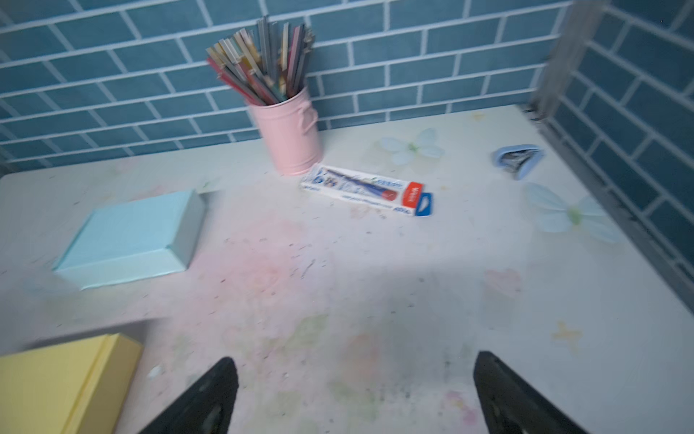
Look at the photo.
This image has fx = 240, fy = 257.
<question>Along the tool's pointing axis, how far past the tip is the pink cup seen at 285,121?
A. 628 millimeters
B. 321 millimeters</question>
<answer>B</answer>
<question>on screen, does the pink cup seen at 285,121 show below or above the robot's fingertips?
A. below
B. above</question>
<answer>B</answer>
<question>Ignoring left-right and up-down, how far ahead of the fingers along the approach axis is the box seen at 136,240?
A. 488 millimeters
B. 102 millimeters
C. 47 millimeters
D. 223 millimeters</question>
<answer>D</answer>
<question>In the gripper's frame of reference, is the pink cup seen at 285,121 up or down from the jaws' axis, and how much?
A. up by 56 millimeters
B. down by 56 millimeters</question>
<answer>A</answer>
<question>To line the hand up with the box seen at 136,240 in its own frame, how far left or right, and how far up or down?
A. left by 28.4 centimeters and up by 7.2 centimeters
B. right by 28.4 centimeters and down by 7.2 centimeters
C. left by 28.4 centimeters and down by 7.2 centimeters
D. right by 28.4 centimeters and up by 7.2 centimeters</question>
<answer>C</answer>
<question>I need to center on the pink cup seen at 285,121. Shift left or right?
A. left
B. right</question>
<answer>A</answer>
